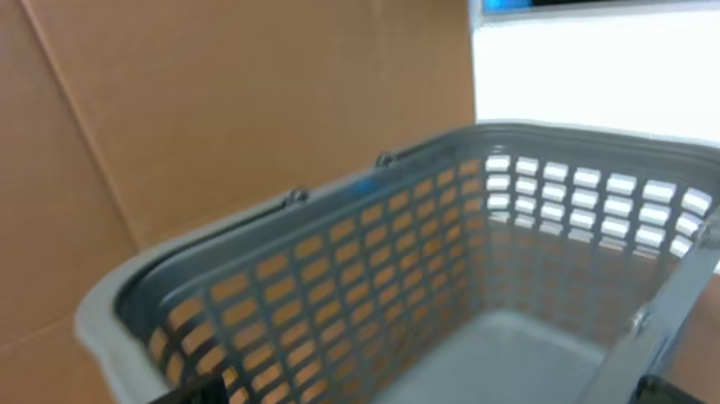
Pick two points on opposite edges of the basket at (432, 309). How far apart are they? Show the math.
Real size ≈ 32.6 cm
Opposite edges: (82, 303), (691, 306)
Size in pixels = √((691 − 82)² + (306 − 303)²) = 609 px
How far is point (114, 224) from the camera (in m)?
0.426
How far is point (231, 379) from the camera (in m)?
0.359
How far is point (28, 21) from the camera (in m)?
0.349
